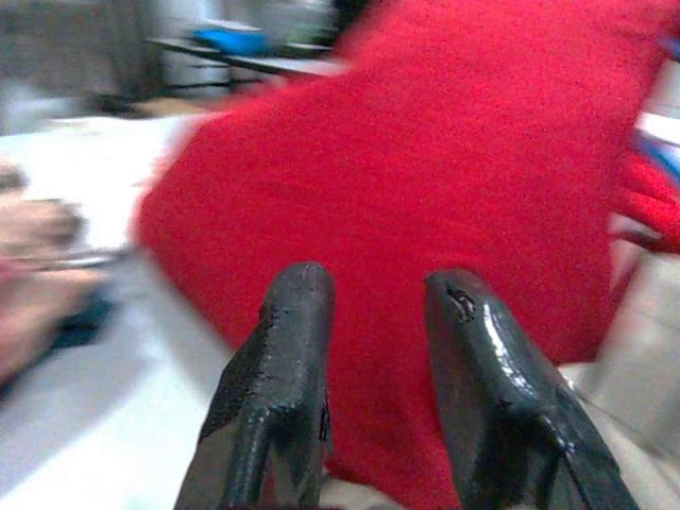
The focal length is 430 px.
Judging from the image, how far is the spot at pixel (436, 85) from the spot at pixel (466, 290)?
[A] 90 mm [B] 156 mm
B
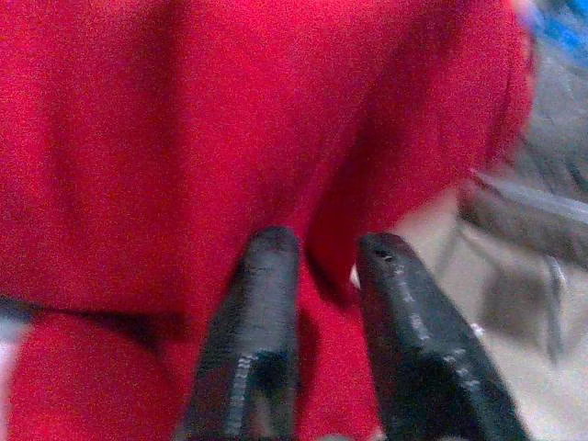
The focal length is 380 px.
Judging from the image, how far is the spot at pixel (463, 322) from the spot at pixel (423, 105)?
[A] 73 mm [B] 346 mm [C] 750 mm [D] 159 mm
A
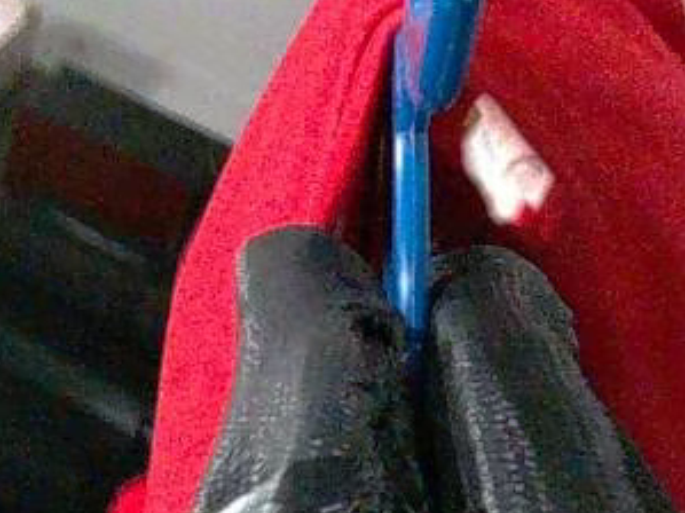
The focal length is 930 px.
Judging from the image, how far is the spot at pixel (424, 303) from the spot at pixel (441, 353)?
8 mm.
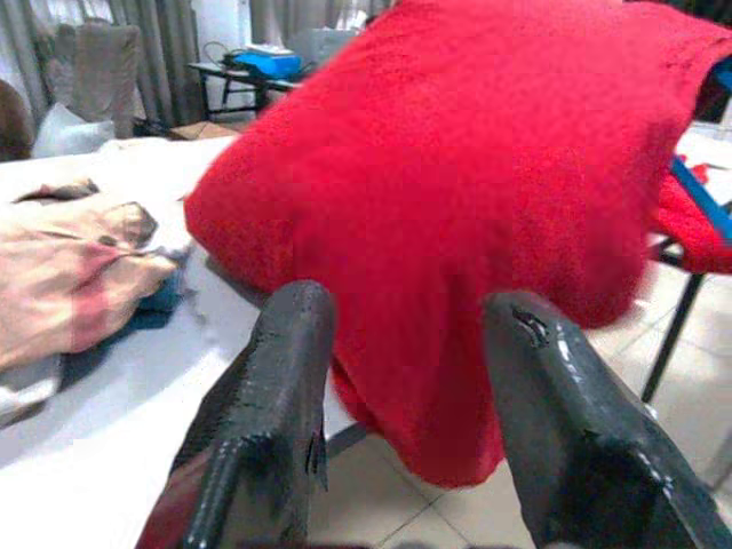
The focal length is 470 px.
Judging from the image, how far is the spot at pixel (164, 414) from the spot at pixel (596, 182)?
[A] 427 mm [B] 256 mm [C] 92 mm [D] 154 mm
B
